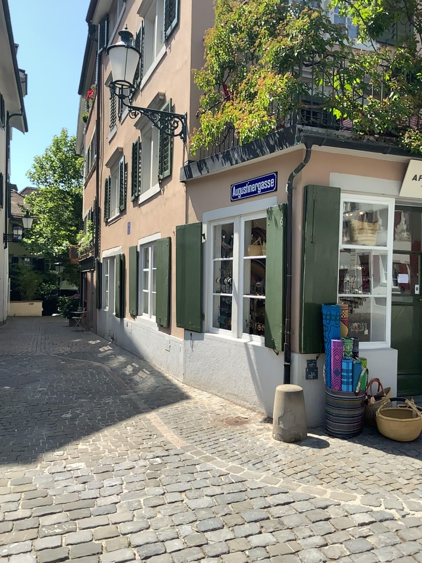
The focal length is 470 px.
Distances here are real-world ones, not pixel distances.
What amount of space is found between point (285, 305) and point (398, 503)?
210 cm

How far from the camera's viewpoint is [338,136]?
15.6ft

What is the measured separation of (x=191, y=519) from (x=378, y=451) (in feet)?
6.36

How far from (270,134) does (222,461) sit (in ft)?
10.8

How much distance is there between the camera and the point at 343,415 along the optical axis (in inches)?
178

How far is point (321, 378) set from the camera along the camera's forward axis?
4859 millimetres

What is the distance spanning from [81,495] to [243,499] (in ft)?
3.81

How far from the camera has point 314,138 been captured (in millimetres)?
4805

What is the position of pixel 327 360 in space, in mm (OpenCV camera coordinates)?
(1169, 817, 4754)

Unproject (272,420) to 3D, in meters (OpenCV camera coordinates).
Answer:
(0.58, 1.35, 4.51)

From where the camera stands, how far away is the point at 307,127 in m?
4.78

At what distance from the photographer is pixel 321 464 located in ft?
12.6

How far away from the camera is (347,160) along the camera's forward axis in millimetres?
4840

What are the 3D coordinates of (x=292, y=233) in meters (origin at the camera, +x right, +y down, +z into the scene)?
(0.82, -0.48, 4.81)

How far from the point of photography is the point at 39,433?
466cm

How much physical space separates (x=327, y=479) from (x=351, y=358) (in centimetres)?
129

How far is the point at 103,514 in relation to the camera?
10.2ft
